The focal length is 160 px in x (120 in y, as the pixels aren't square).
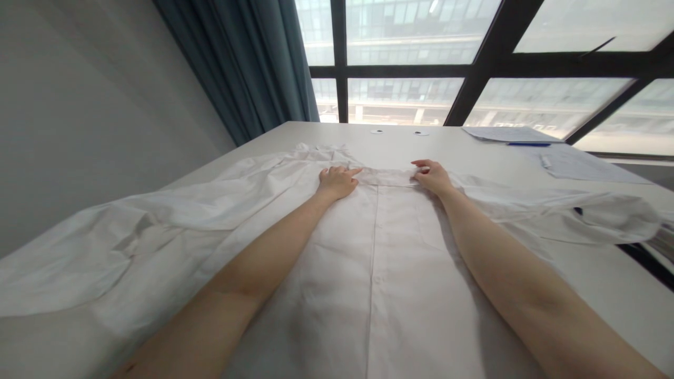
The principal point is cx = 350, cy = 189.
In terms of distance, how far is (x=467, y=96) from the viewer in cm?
99.5

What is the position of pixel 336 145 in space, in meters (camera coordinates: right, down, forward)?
(-0.054, -0.219, 0.615)

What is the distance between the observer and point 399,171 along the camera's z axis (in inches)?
16.91

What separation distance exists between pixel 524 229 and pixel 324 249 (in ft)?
1.126

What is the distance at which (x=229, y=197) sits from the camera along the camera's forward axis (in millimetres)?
332

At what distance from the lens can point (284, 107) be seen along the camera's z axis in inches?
41.77

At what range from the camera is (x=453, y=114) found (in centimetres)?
110.5

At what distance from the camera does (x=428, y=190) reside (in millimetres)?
385

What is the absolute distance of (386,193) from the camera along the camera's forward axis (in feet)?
1.238

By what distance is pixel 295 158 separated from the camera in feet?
1.610

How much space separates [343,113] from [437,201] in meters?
1.168

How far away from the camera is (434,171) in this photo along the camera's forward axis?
0.371 meters

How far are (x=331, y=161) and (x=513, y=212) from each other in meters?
0.421

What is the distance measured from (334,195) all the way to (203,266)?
0.759 ft

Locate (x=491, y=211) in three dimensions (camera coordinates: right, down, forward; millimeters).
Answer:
(272, 56, 317)

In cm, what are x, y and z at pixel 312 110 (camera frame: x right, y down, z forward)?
(-24.5, -67.9, 107.2)

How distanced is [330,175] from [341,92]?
108.8 centimetres
